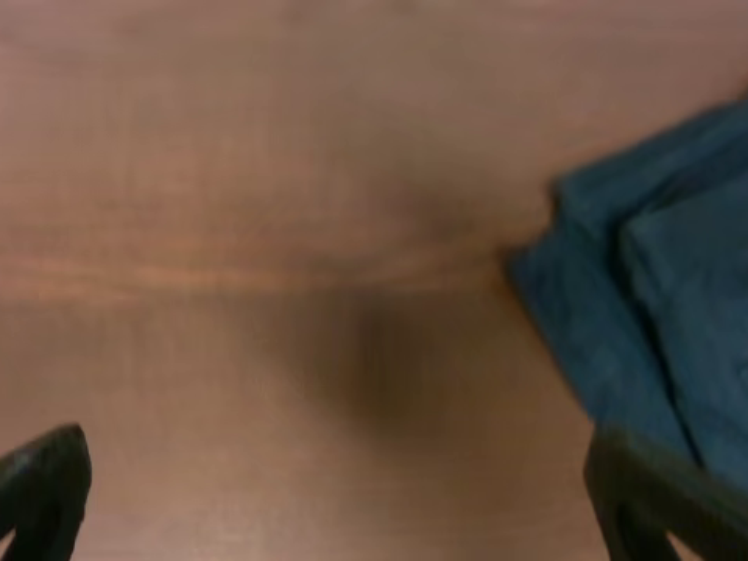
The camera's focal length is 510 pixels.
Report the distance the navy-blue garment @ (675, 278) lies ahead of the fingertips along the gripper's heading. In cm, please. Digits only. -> 19.1
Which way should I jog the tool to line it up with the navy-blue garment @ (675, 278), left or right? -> right
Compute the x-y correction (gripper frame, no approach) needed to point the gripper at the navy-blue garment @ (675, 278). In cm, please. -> right by 19.5; down by 4.8
